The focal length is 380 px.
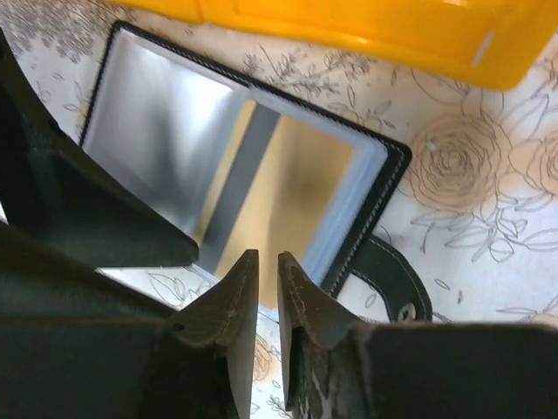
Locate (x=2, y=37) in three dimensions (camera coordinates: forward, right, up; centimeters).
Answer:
(13.2, -9.9, 6.1)

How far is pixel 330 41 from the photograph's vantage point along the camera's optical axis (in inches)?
5.53

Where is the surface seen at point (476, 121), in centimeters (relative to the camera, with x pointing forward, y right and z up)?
(15.8, 8.2, 3.6)

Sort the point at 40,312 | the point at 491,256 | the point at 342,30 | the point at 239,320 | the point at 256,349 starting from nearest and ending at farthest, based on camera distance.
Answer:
the point at 239,320 < the point at 40,312 < the point at 342,30 < the point at 491,256 < the point at 256,349

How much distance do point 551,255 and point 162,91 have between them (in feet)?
0.644

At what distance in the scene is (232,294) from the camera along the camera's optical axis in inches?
3.85

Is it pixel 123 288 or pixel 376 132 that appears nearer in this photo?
pixel 123 288

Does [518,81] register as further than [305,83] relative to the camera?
No

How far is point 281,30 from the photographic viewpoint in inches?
5.66

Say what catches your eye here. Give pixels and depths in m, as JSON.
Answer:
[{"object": "open card holder", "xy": [158, 131], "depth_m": 0.202}]

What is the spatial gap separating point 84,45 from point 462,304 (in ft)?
0.784

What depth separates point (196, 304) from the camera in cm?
9.1

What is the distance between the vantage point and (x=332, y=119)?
0.559 feet

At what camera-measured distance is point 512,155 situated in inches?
6.10

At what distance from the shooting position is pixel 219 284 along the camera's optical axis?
10.6cm

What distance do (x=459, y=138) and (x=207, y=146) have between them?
116 mm

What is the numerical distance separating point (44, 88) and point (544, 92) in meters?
0.258

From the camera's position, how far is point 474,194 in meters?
0.161
